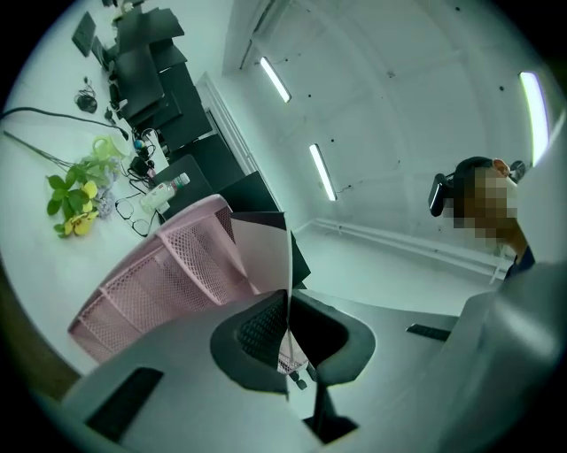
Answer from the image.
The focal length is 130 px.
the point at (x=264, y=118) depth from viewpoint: 290 cm.
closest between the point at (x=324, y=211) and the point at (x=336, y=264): The point at (x=336, y=264).
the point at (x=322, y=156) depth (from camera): 218 cm.
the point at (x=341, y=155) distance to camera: 235 cm.
